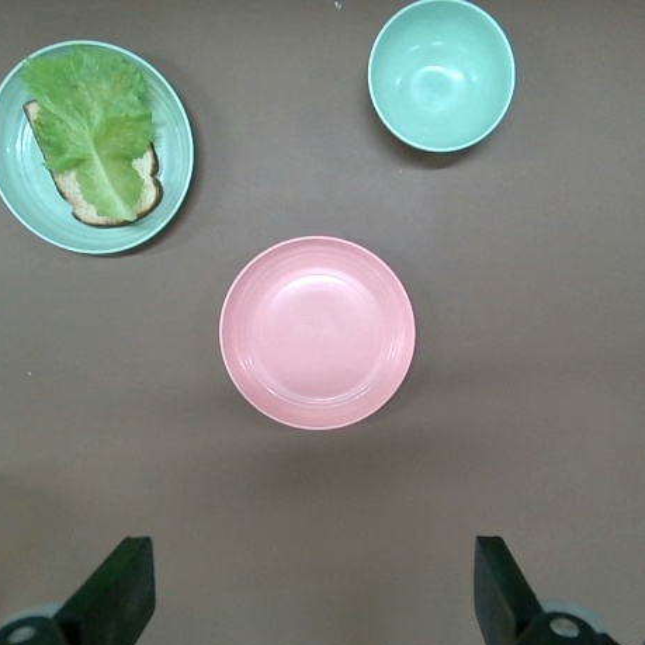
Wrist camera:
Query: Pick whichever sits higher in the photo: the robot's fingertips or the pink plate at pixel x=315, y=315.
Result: the pink plate at pixel x=315, y=315
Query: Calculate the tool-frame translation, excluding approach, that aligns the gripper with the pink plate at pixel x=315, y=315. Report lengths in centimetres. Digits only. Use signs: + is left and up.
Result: 2.7, 5.5
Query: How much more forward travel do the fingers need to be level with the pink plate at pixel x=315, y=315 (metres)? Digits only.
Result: 0.415
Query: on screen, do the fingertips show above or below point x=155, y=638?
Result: above
